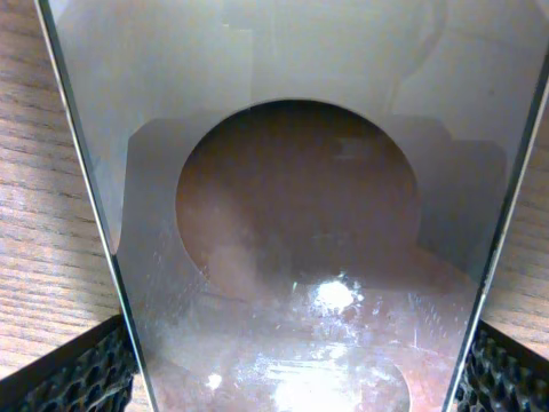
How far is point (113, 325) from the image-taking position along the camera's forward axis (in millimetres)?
90

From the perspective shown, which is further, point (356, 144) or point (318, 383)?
point (318, 383)

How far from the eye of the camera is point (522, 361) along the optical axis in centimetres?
6.7

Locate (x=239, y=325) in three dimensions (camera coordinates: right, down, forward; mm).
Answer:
(-8, 27, 84)

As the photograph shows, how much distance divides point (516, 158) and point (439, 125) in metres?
0.02

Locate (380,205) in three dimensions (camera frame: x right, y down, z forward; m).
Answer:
(0.020, 0.000, 0.070)

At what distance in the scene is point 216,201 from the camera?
72 mm

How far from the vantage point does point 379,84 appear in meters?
0.06

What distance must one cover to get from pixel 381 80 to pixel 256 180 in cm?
2.8

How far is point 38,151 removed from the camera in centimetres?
7.6

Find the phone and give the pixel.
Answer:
(304, 149)

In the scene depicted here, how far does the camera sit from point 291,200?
0.232 ft

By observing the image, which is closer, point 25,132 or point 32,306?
point 25,132

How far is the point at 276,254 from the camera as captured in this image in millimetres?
76

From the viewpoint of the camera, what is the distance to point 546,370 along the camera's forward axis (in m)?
0.06

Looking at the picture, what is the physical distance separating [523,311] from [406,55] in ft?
0.23
